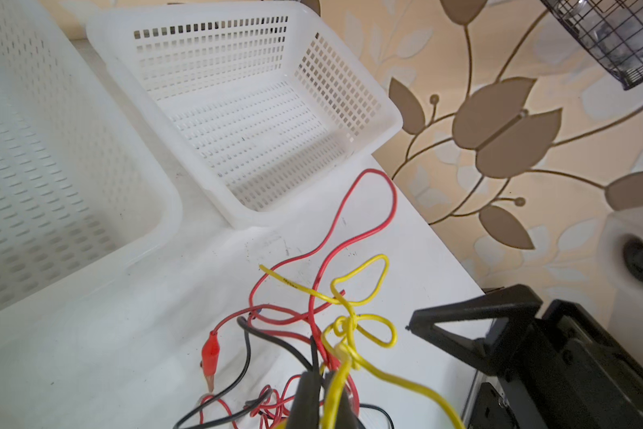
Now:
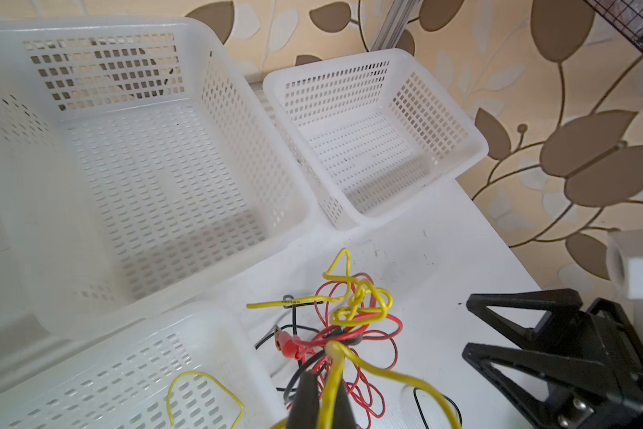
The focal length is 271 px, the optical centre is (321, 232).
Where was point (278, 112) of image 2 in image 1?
[115, 70]
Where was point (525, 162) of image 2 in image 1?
[439, 136]
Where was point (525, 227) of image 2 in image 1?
[443, 202]
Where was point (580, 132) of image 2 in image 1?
[487, 102]
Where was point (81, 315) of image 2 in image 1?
out of view
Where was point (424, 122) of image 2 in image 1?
[335, 93]
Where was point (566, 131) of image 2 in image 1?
[475, 100]
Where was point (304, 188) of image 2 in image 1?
[158, 180]
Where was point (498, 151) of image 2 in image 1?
[413, 125]
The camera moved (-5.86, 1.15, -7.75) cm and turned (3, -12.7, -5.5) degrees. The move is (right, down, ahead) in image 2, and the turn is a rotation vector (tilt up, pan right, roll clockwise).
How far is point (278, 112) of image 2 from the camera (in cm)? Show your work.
Match in image 1: (115, 70)
Lens distortion: small, but non-square pixels can throw off triangulation
Depth by eye ≈ 36.6 cm
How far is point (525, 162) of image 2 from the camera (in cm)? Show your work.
Match in image 1: (439, 136)
Lens distortion: small
Corrected for the turn = (439, 136) rotated by (-3, 12.7, 5.5) degrees = (526, 156)
Disparity in y = 156 − 162 = -6 px, too small to triangulate
Depth by eye ≈ 54.3 cm
